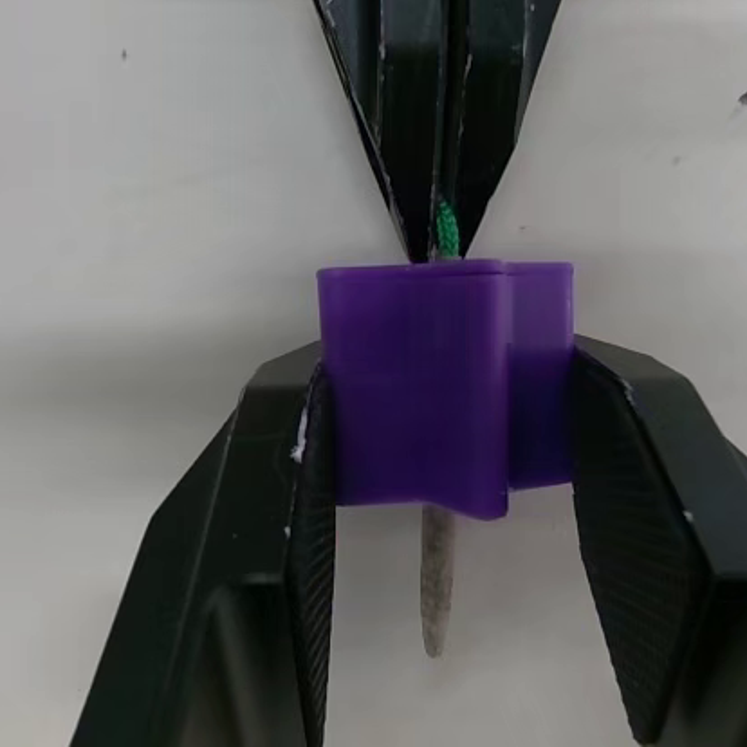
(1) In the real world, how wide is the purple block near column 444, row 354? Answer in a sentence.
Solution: The real width of the purple block near column 444, row 354 is roughly 2.8 centimetres.
